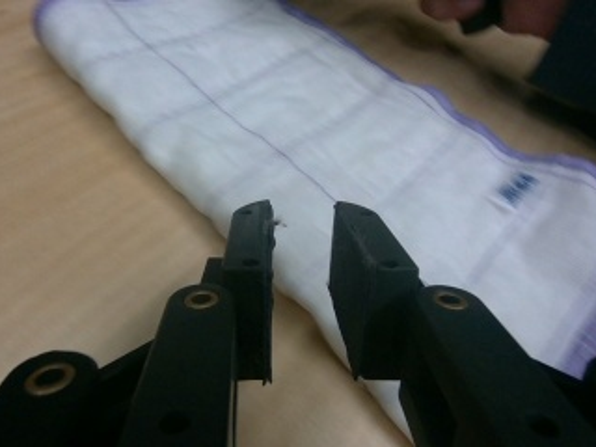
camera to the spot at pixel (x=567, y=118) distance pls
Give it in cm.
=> 24.3
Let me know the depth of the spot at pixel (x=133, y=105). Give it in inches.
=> 7.3
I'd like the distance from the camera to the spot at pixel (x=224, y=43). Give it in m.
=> 0.228
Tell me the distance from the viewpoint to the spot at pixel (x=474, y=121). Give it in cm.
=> 22.4
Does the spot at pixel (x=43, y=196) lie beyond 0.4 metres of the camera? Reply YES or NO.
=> NO.
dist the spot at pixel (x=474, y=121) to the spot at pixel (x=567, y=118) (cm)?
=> 6.3
